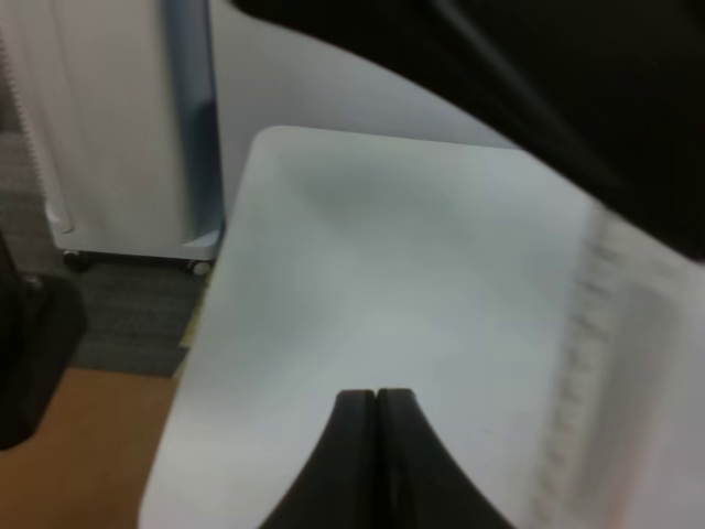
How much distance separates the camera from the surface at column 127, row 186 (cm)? Roughly 113.0 centimetres
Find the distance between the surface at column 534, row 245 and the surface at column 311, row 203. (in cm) Roughly 17.0 centimetres
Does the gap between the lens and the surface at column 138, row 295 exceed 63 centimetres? Yes
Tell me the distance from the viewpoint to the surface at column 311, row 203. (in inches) Roughly 19.7 inches
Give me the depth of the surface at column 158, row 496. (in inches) Roughly 12.9 inches
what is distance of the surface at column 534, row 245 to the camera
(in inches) Roughly 19.5 inches
